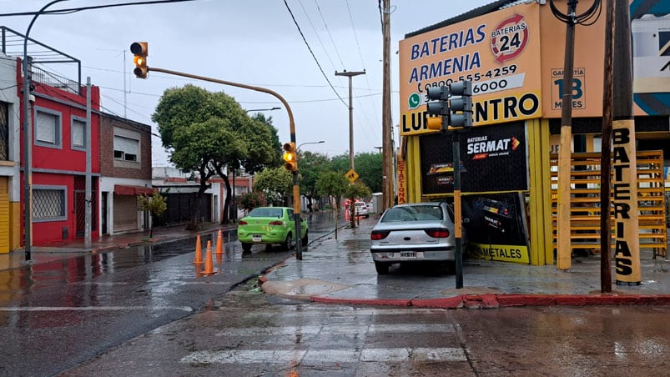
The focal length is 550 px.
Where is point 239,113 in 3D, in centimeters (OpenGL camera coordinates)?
(-599, 470, -3447)

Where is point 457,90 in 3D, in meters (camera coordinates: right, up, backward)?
(2.12, 1.69, -9.45)

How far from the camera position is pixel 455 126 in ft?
31.1

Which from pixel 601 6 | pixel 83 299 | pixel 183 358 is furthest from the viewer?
pixel 601 6

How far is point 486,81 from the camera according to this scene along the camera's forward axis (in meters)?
13.2

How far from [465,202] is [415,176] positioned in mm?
1637

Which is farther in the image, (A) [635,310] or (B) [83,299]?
(B) [83,299]

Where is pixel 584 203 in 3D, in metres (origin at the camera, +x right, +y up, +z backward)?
(6.39, -0.37, -14.03)

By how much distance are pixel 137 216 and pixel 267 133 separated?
10.1 m

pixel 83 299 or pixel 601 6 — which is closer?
pixel 83 299

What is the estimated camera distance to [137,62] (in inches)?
531

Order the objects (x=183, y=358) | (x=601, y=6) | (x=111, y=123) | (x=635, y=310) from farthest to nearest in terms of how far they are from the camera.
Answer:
(x=111, y=123), (x=601, y=6), (x=635, y=310), (x=183, y=358)

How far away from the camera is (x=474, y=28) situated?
13391 millimetres

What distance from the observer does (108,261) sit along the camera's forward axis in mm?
17188

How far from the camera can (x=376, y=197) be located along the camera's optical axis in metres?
53.4

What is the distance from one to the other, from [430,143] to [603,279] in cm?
647

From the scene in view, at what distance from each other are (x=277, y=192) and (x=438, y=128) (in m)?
34.0

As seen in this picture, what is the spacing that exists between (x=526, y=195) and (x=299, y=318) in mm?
7050

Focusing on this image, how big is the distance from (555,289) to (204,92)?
2807cm

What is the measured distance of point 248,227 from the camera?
1831cm

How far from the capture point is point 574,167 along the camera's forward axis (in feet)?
45.9

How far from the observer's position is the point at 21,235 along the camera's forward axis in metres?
21.0

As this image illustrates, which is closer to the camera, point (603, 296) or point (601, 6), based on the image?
point (603, 296)
